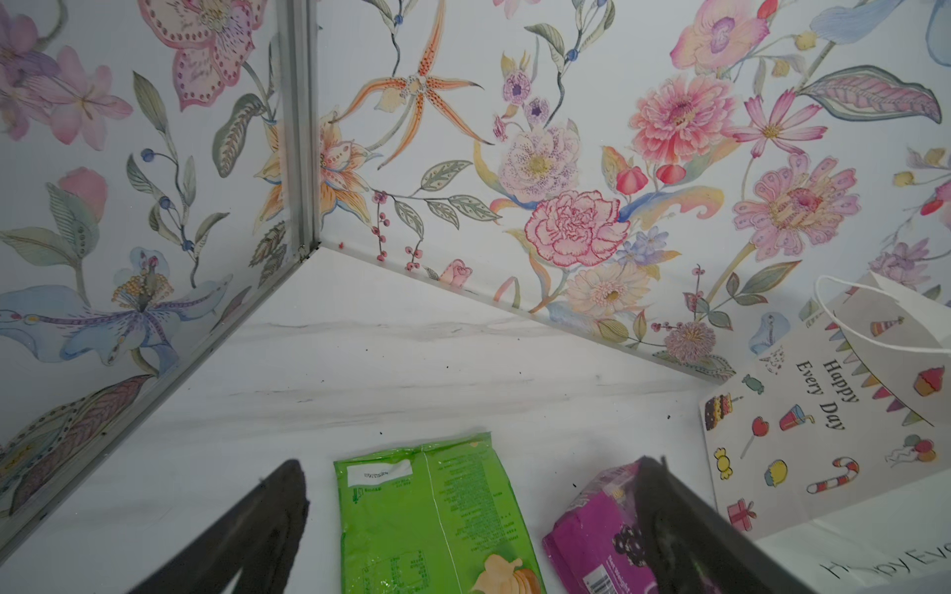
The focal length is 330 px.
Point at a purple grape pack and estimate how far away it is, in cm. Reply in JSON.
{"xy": [592, 545], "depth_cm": 29.1}
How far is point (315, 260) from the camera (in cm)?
54.7
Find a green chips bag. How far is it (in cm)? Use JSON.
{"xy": [431, 516], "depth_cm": 31.7}
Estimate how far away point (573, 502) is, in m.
0.344
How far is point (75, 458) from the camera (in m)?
0.319
